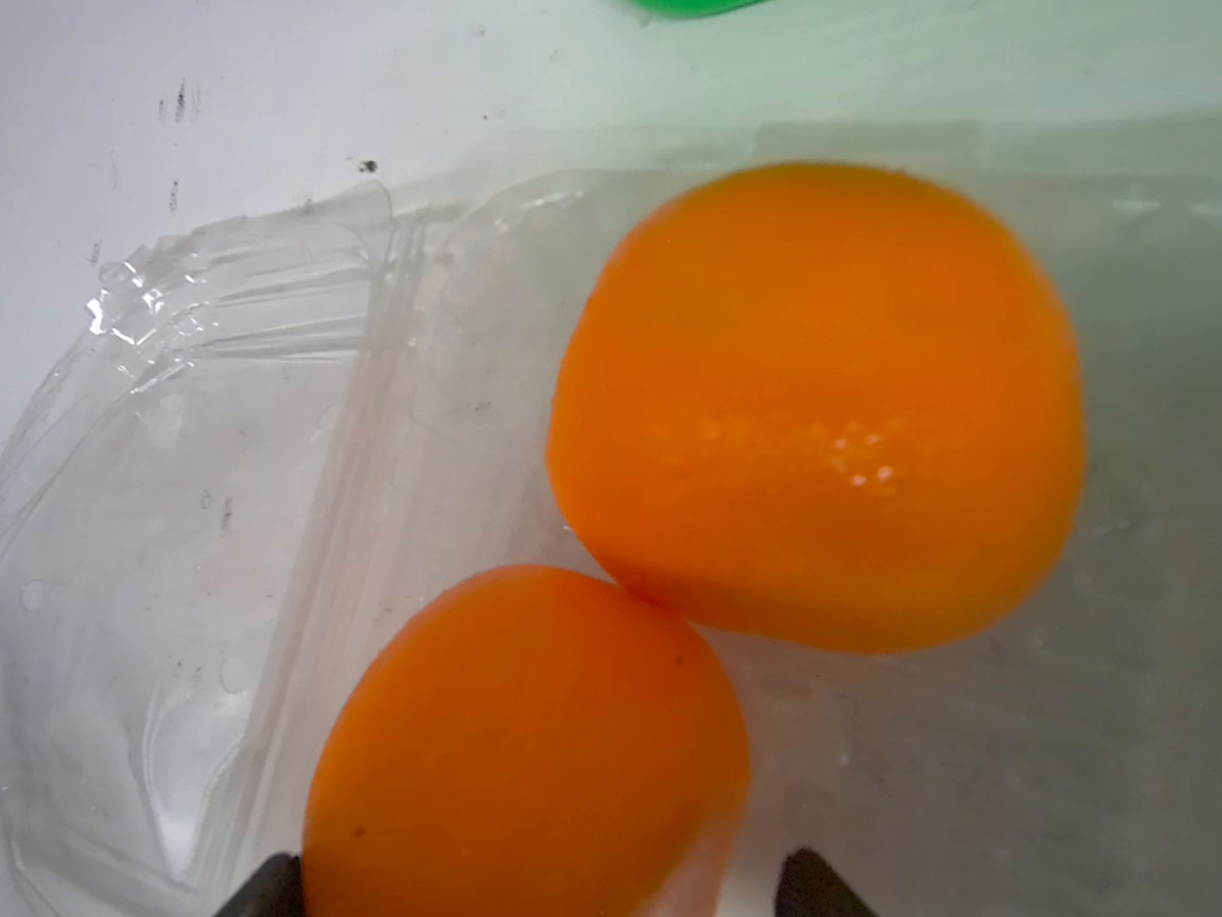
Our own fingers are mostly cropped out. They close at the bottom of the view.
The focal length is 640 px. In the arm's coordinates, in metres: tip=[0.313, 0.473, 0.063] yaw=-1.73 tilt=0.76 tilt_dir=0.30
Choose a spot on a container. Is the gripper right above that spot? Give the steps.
Container: pixel (1135, 801)
Going straight down, the gripper lands at: (548, 883)
Error right in the picture ≈ 0.089 m
Error up in the picture ≈ 0.009 m
Picture right, in the arm's axes = (cos(yaw), sin(yaw)) = (cos(-1.73), sin(-1.73)) = (-0.159, -0.987)
Picture up, in the arm's axes = (-sin(yaw), cos(yaw)) = (0.987, -0.159)
Move = error right · picture right + error up · picture up = 0.089 · (-0.159, -0.987) + 0.009 · (0.987, -0.159) = (-0.005, -0.089) m
New position = tip + move = (0.313, 0.473) + (-0.005, -0.089) = (0.308, 0.384) m
Length of the move = √((-0.005)² + (-0.089)²) = 0.089 m
Lined up (within 0.02 m)? 0.089 ≥ 0.02, so no
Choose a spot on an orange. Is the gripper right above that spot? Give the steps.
Orange: pixel (533, 841)
Going straight down, the gripper lands at: (548, 883)
Error right in the picture ≈ 0.004 m
Error up in the picture ≈ 0.010 m
Picture right, in the arm's axes = (cos(yaw), sin(yaw)) = (cos(-1.73), sin(-1.73)) = (-0.159, -0.987)
Picture up, in the arm's axes = (-sin(yaw), cos(yaw)) = (0.987, -0.159)
Move = error right · picture right + error up · picture up = 0.004 · (-0.159, -0.987) + 0.010 · (0.987, -0.159) = (0.009, -0.006) m
New position = tip + move = (0.313, 0.473) + (0.009, -0.006) = (0.322, 0.467) m
Length of the move = √(0.009² + (-0.006)²) = 0.011 m
Lined up (within 0.02 m)? 0.011 < 0.02, so yes
